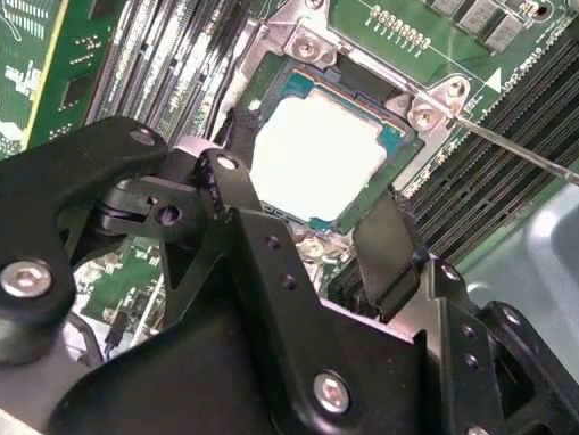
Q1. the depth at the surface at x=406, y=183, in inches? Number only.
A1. 6.9

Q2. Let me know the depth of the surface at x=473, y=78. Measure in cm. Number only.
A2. 14.9

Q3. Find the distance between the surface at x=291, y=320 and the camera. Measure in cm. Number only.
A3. 7.1

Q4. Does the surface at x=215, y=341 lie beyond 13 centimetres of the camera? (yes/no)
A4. No.

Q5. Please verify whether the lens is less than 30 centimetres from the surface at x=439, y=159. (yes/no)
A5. Yes.

